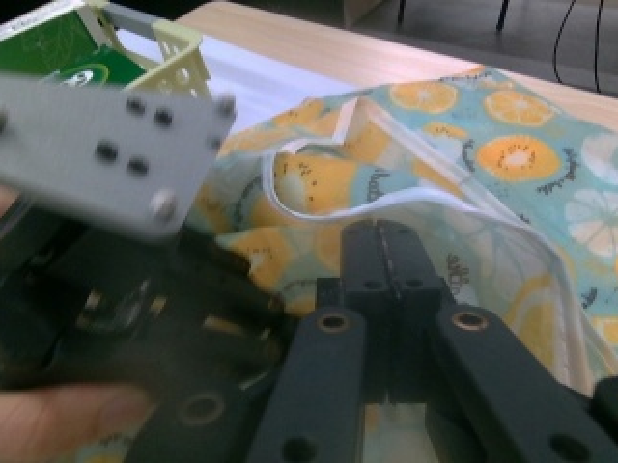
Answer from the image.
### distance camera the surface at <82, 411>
0.118 m.

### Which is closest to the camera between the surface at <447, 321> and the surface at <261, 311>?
The surface at <447, 321>.

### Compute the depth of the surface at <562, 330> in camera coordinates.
0.127 m.

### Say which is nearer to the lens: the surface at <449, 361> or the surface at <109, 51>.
The surface at <449, 361>.

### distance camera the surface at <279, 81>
0.373 m.

